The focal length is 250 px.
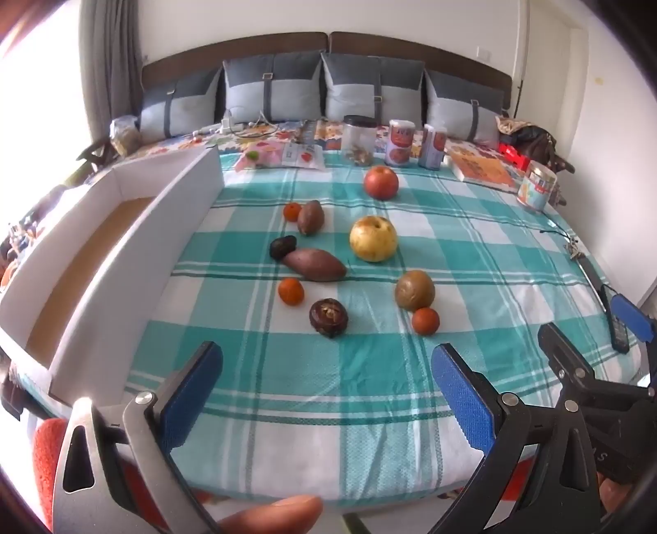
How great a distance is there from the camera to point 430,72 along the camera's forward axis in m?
1.05

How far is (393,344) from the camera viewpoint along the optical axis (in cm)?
25.9

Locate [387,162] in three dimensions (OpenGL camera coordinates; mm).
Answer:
(158, 284, -602)

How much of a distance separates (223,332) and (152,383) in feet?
0.35

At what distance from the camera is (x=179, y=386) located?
7.2 centimetres

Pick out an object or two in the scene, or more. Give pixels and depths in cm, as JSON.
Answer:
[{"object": "teal-and-white checked cloth", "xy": [370, 370], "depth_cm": 23.9}, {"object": "small orange", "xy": [292, 212], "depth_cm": 39.9}, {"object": "red apple", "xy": [381, 183], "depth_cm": 44.0}, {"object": "greenish-brown fruit", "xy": [415, 291], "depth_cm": 26.8}, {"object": "white box", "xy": [136, 263], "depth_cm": 23.7}, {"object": "reddish sweet potato", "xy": [315, 265], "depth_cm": 30.1}]

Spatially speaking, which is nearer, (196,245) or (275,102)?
(196,245)

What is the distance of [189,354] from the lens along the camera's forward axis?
0.24 m

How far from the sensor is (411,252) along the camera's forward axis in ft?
1.20

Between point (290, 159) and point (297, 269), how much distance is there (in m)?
0.34

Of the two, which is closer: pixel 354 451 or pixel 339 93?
pixel 354 451

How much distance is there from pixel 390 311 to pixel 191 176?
361 mm

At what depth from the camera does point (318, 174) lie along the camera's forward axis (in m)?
0.54

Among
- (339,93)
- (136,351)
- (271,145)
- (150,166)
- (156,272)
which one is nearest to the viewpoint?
(136,351)

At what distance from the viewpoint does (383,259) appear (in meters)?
0.34

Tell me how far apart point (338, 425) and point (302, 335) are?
0.10 m

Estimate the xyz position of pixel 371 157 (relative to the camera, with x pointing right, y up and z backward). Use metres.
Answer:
(0.117, 0.290, -0.590)

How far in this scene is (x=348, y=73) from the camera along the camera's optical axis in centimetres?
103.9
